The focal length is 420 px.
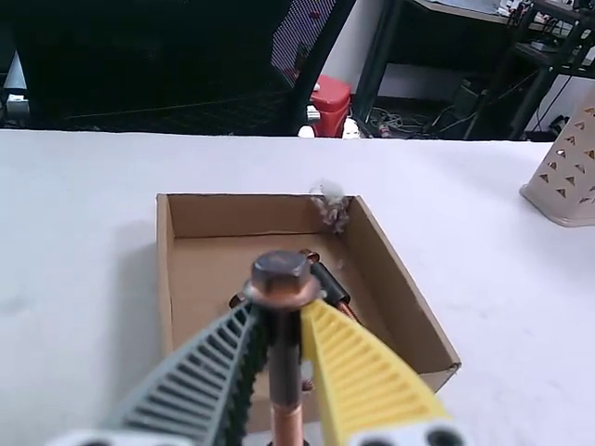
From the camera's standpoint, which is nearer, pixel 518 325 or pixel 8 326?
pixel 8 326

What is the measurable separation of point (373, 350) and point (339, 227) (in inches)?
13.06

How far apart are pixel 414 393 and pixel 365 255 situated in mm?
306

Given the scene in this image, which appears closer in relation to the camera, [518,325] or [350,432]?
[350,432]

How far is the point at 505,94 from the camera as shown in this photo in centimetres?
198.9

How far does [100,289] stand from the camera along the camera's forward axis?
12.05 inches

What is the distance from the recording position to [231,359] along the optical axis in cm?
9.8

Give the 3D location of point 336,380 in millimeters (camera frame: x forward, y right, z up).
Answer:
(92, 9, -34)

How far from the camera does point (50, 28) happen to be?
64.8 cm

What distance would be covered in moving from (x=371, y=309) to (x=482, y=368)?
10.2 centimetres

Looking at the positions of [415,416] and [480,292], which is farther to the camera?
[480,292]

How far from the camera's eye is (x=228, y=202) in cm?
36.2

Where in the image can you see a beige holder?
(562, 181)

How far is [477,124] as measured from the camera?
208.0 centimetres

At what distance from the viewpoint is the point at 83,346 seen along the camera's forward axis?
10.57 inches

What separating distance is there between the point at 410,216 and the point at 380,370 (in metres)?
0.436

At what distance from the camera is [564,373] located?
14.44 inches

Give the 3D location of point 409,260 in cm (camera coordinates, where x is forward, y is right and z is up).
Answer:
(43.9, 11.8, -3.5)
